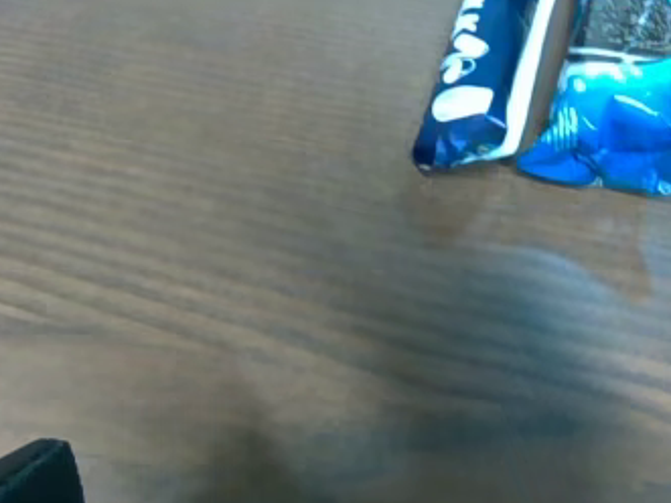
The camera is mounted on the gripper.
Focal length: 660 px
Check: the blue packet @ x=477, y=116 lies to the left of the end effector? True or false?
Answer: false
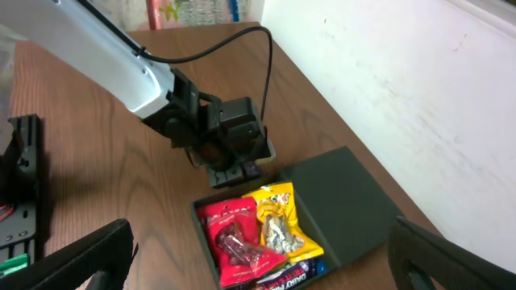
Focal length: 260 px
Check: the yellow packet lies to the left of the end effector? True or false?
Answer: false
